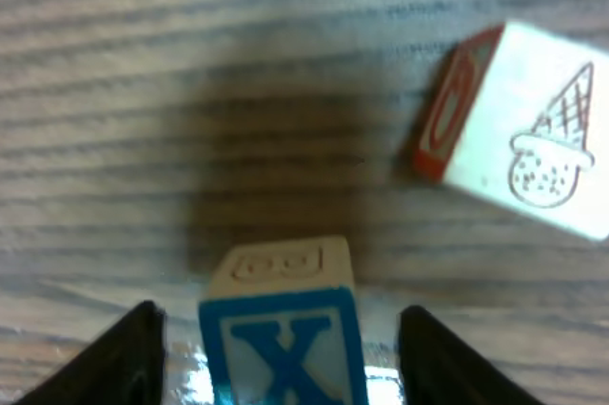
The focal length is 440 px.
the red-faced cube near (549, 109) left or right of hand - right
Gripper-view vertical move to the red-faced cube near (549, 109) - up
